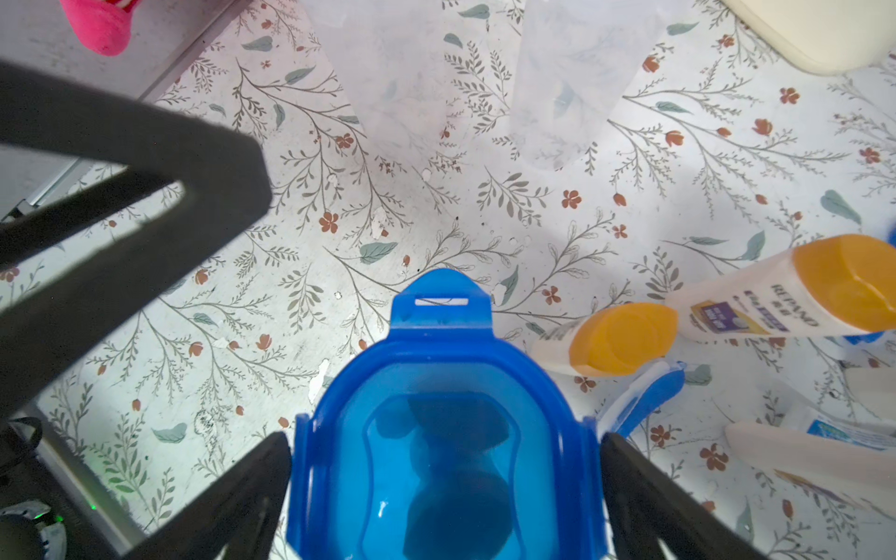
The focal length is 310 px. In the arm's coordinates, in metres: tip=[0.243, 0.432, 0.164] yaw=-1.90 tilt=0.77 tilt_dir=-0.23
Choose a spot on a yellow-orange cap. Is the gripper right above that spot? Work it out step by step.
Yellow-orange cap: pixel (626, 335)
Where the gripper would land: (464, 409)
Error right in the image ≈ 0.069 m
Error up in the image ≈ 0.036 m
Image right, in the arm's axes = (cos(yaw), sin(yaw)) = (cos(-1.90), sin(-1.90)) = (-0.323, -0.946)
Image up, in the arm's axes = (-sin(yaw), cos(yaw)) = (0.946, -0.323)
Move = error right × image right + error up × image up = 0.069 × (-0.323, -0.946) + 0.036 × (0.946, -0.323) = (0.012, -0.077) m
New position = tip + move = (0.243, 0.432) + (0.012, -0.077) = (0.255, 0.355) m
Length of the move = √(0.012² + (-0.077)²) = 0.078 m
Lined up (within 0.02 m)? 0.078 ≥ 0.02, so no
